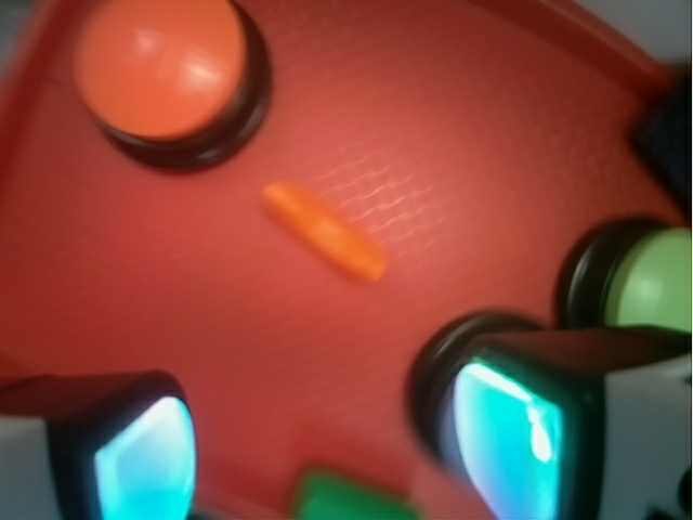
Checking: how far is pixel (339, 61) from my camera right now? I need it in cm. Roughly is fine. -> 18 cm
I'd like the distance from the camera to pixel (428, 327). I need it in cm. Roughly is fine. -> 18 cm
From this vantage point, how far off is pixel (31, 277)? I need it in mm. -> 178 mm
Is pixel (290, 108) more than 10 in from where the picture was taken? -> No
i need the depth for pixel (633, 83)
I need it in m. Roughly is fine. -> 0.17 m
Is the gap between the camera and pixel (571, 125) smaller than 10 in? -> Yes
